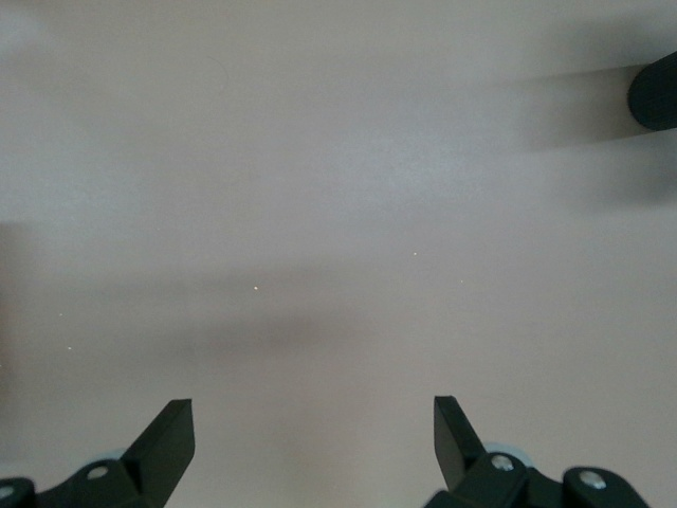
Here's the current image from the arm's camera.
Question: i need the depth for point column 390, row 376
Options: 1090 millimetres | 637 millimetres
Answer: 637 millimetres

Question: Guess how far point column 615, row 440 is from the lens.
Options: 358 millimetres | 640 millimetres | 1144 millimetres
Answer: 640 millimetres

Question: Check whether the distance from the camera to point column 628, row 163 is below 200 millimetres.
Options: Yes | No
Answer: No

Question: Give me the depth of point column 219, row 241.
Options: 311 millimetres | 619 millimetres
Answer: 619 millimetres

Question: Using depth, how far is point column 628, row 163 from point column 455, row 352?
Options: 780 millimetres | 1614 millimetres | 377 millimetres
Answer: 377 millimetres

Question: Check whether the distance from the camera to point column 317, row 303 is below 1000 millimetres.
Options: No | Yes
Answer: Yes

